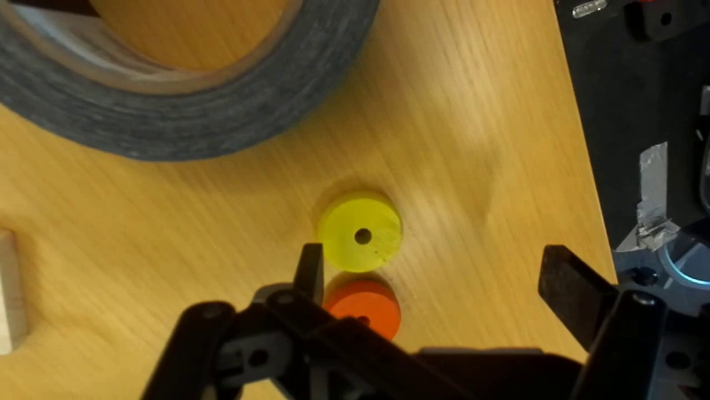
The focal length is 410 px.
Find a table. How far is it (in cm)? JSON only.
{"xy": [477, 139], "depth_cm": 17.7}
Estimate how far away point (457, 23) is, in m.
0.159
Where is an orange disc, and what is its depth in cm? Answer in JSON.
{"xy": [366, 302], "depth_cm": 18.7}
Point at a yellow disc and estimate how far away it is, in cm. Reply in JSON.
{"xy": [344, 228], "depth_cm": 17.3}
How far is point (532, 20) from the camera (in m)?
0.162
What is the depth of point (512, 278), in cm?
20.6
